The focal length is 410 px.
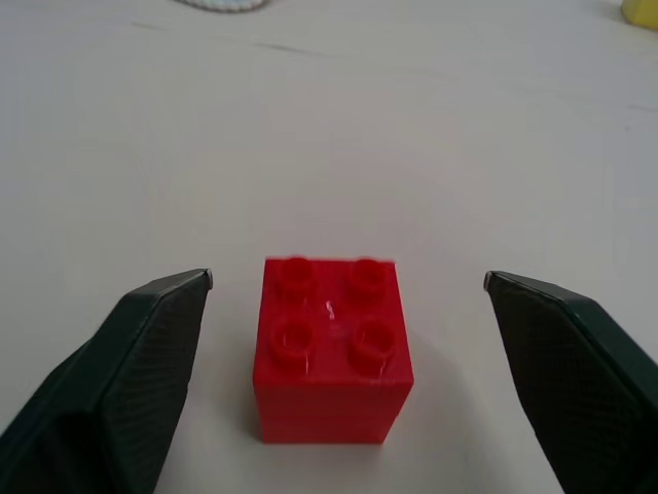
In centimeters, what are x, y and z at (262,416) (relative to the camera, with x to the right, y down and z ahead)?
(-1.4, 3.9, 9.2)

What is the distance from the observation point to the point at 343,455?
0.10 metres

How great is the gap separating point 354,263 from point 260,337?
0.03 m

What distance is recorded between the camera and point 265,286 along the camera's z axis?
3.75 inches

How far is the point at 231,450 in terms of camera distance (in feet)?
0.33

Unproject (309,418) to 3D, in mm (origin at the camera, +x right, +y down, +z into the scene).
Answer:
(-3, 40, 93)

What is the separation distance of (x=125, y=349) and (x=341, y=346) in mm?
43

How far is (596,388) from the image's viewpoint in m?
0.06

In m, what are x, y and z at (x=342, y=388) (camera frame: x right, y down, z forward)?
(0.004, 0.029, 0.083)

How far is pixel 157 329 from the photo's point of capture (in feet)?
0.22

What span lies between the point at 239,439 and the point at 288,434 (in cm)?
1.3

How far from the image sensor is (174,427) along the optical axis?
7.5 centimetres

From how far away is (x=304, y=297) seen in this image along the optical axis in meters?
0.09

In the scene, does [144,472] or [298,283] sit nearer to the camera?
[144,472]

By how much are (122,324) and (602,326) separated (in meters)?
0.08

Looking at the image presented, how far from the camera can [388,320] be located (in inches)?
3.56

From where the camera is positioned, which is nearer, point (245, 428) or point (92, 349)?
point (92, 349)

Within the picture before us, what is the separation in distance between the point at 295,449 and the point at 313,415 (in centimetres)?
1.6

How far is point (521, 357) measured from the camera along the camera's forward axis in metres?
0.08

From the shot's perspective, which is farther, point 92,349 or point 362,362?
point 362,362

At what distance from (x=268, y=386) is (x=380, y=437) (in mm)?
36
